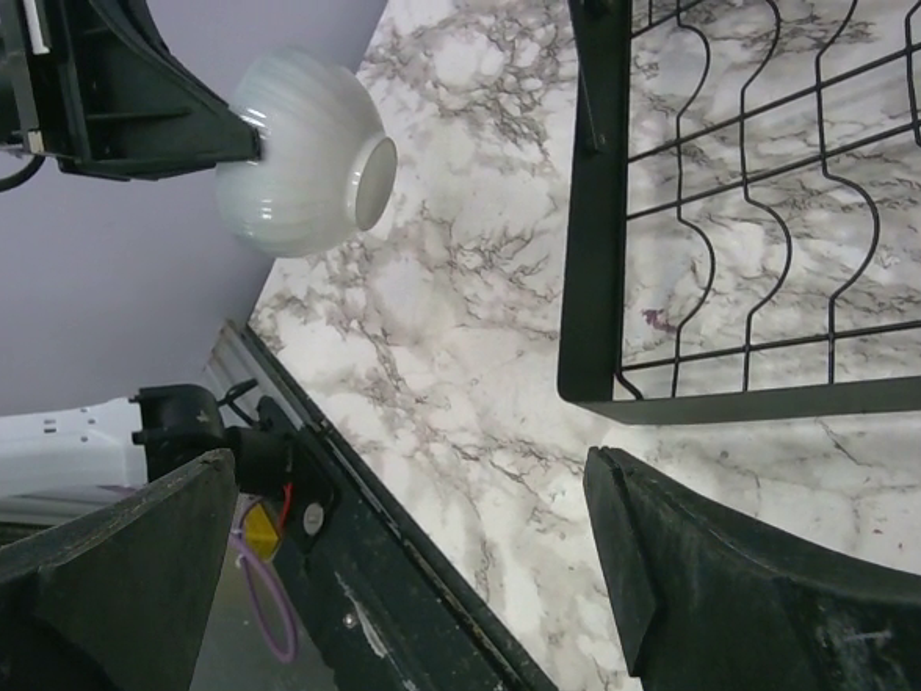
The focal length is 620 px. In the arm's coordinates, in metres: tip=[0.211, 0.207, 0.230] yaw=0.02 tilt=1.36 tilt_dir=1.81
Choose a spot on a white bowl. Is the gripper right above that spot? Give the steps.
White bowl: pixel (317, 188)
Where the gripper would land: (758, 542)
Offset right in the picture ≈ -0.116 m
Offset up in the picture ≈ 0.176 m
Picture right, in the arm's axes = (cos(yaw), sin(yaw)) = (cos(0.02), sin(0.02)) = (1.000, 0.020)
Picture up, in the arm's axes = (-sin(yaw), cos(yaw)) = (-0.020, 1.000)
Move = offset right × picture right + offset up × picture up = -0.116 × (1.000, 0.020) + 0.176 × (-0.020, 1.000) = (-0.120, 0.174) m
Target = tip + move = (0.211, 0.207) + (-0.120, 0.174) = (0.091, 0.381) m
Length of the move = √((-0.120)² + 0.174²) = 0.211 m
Lined up (within 0.02 m)? 0.211 ≥ 0.02, so no
